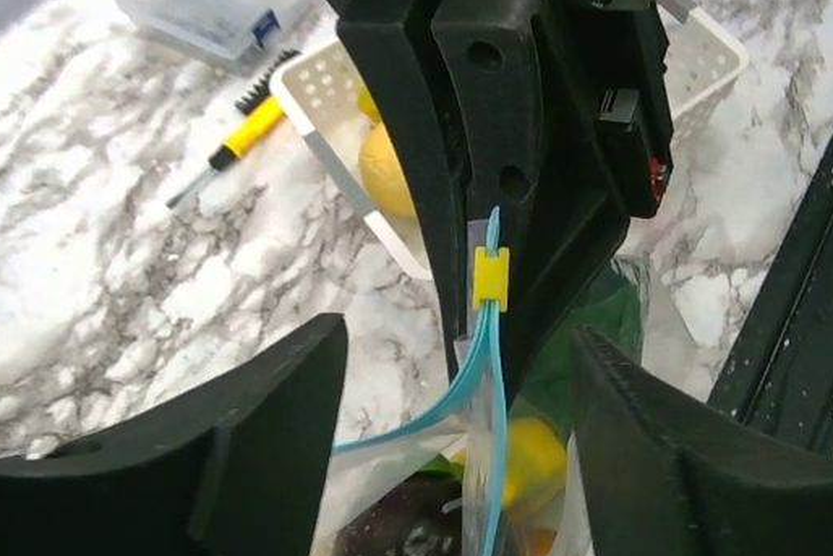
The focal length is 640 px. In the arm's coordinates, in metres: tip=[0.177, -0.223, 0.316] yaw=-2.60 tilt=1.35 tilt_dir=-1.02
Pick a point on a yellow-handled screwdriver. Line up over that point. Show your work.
Yellow-handled screwdriver: pixel (260, 111)
Going straight down, the gripper lands at: (456, 362)
Error right in the picture ≈ -0.187 m
Error up in the picture ≈ 0.305 m
Picture right, in the arm's axes = (cos(yaw), sin(yaw)) = (cos(-2.60), sin(-2.60)) = (-0.857, -0.516)
Picture up, in the arm's axes = (-sin(yaw), cos(yaw)) = (0.516, -0.857)
Move = error right * picture right + error up * picture up = -0.187 * (-0.857, -0.516) + 0.305 * (0.516, -0.857) = (0.318, -0.165) m
New position = tip + move = (0.177, -0.223) + (0.318, -0.165) = (0.495, -0.388) m
Distance to move = sqrt(0.318^2 + (-0.165)^2) = 0.358 m
Already lined up (within 0.02 m)? 0.358 >= 0.02, so no
